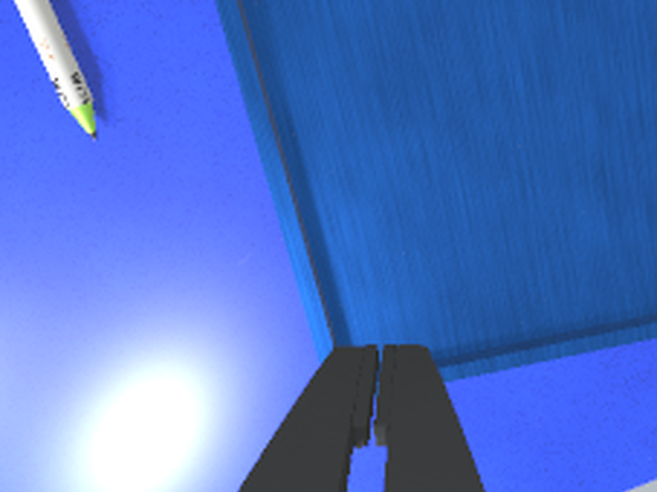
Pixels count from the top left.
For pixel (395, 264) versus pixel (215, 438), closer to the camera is pixel (395, 264).
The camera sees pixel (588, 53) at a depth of 9.3 inches.
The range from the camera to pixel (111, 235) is 11.4 inches.
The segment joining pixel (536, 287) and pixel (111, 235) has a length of 7.3 inches.
